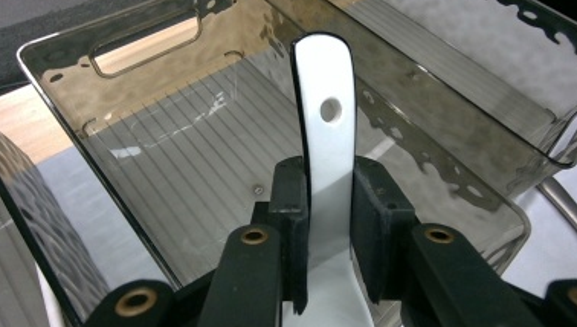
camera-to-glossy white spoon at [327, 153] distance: 82 mm
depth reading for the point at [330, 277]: 89 mm
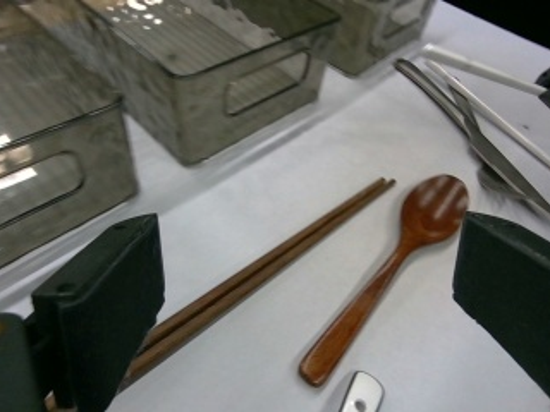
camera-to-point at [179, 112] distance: 236 mm
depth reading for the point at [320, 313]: 217 mm
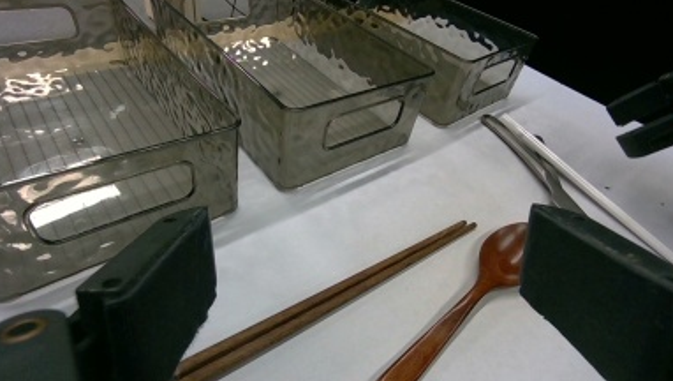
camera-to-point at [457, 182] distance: 348 mm
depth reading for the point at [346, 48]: 412 mm
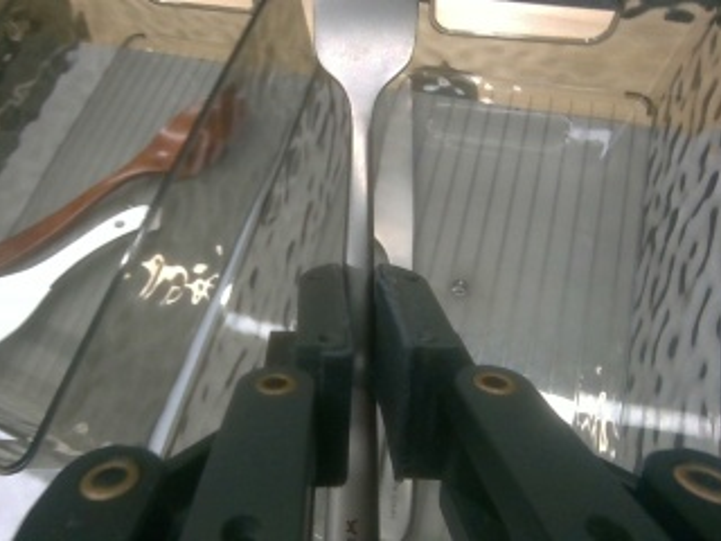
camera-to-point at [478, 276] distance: 240 mm
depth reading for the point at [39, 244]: 266 mm
